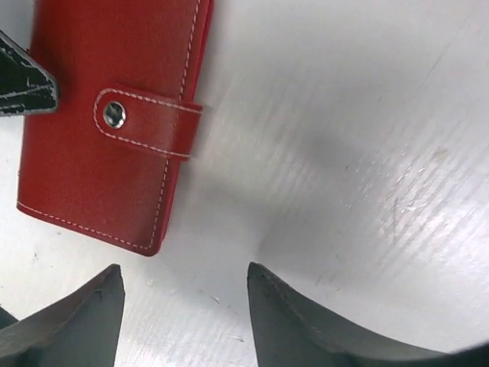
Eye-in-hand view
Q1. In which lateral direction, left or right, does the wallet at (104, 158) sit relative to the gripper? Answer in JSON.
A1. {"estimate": "left"}

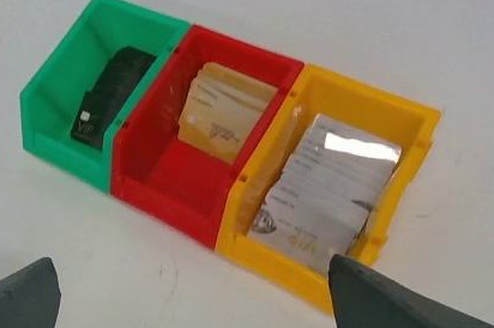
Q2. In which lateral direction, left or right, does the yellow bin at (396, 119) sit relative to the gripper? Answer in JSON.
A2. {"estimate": "right"}

